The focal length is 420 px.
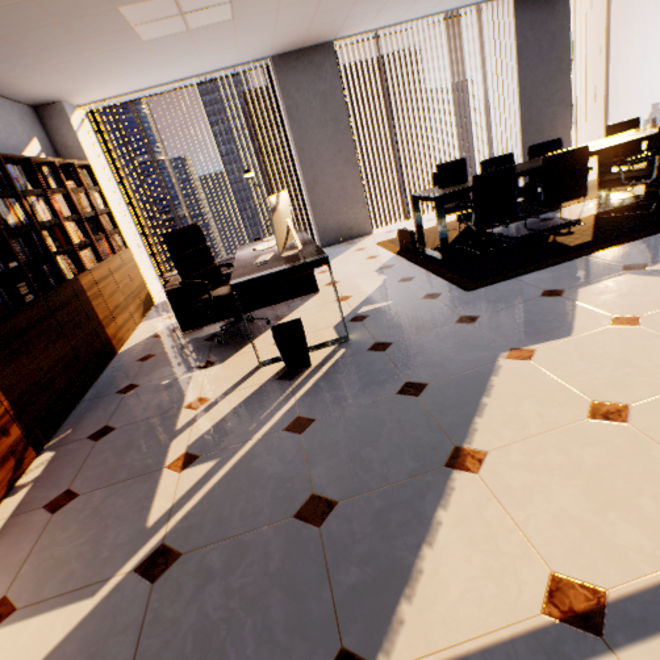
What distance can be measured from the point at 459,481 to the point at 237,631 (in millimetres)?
1078

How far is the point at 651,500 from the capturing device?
1.53m

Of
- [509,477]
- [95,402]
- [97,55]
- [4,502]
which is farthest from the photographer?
[97,55]

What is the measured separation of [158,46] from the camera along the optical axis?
5030 mm

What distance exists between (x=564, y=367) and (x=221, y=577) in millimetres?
2149

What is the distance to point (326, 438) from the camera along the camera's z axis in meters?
2.41

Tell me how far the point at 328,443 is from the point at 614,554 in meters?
1.39

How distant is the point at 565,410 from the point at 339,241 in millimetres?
6136

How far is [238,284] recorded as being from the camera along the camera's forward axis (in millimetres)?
3323

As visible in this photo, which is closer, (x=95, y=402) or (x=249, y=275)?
(x=249, y=275)

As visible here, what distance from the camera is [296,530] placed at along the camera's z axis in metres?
1.83

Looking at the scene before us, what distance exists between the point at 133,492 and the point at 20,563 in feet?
1.92

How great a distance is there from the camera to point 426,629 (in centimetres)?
131

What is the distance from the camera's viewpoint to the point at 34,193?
4471 mm

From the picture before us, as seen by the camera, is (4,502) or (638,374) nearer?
(638,374)

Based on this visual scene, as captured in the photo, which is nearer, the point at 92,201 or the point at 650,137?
the point at 650,137

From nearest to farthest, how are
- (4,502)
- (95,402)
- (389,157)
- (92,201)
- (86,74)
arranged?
(4,502)
(95,402)
(86,74)
(92,201)
(389,157)

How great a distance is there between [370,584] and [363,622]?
141mm

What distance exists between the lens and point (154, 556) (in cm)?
190

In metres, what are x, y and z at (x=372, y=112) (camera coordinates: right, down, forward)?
(5.99, -29.81, 60.08)

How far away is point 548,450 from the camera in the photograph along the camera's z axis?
1.89m

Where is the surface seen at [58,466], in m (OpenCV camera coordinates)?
(-1.89, 0.96, 2.91)

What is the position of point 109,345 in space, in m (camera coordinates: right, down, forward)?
(-2.53, 0.19, 4.88)
